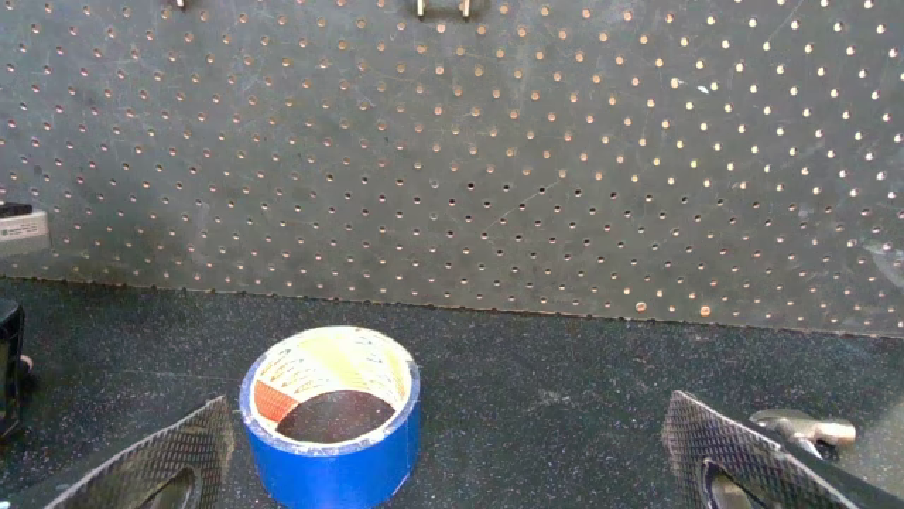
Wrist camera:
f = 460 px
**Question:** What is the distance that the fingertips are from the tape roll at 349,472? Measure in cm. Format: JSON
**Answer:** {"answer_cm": 14.2}

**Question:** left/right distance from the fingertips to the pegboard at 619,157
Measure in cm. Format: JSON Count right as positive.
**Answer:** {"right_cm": 11.4}

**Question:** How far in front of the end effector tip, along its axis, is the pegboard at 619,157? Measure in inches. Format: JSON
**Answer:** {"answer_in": 9.7}

